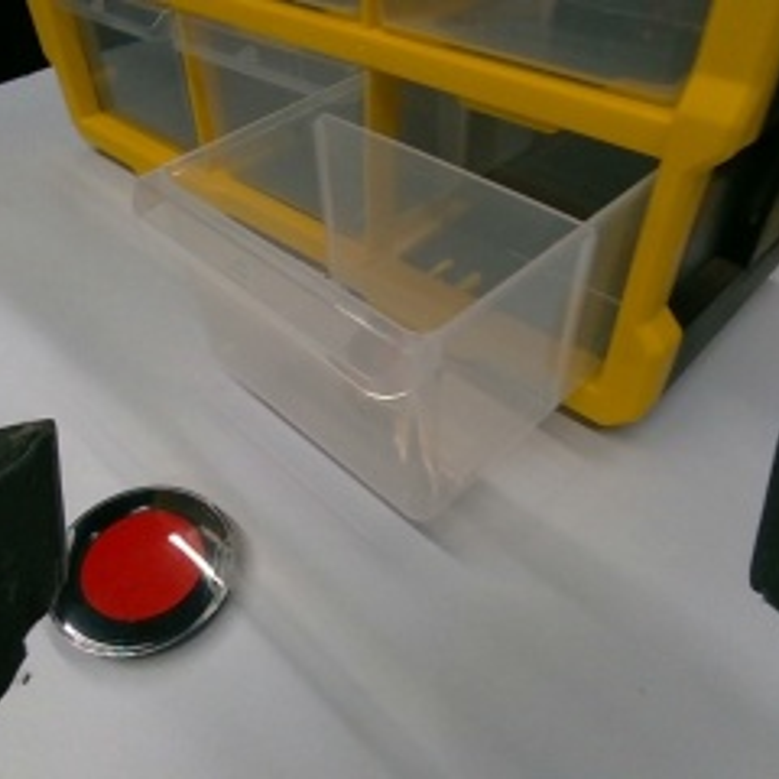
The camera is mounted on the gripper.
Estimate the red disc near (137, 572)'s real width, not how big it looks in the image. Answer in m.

approx. 0.038 meters

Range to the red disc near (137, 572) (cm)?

approx. 23.1 centimeters

